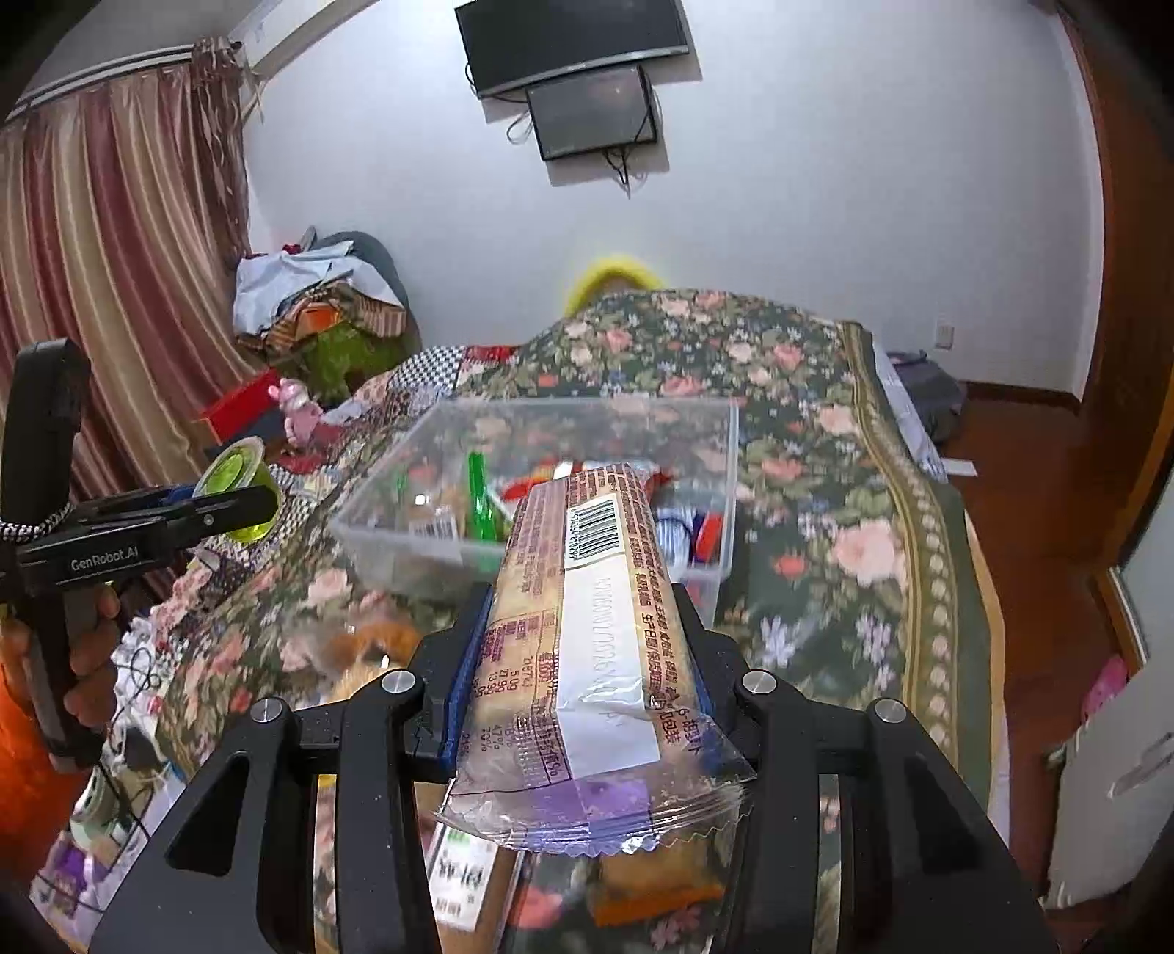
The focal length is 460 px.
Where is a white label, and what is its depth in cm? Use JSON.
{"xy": [605, 723], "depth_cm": 6.4}
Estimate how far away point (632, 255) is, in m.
1.42
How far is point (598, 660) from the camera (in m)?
0.08
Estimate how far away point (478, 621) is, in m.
0.10
